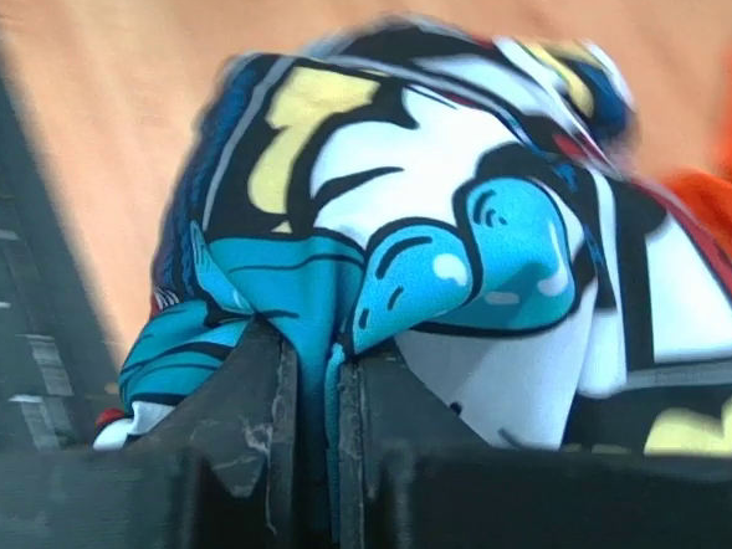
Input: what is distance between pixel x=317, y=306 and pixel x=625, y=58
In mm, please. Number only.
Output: 551
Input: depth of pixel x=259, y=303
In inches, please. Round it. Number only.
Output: 5
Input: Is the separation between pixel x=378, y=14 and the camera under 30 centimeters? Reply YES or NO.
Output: NO
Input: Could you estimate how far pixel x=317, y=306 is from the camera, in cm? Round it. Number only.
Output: 11
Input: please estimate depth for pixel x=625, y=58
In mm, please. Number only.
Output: 599
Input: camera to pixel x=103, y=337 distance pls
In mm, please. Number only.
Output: 499
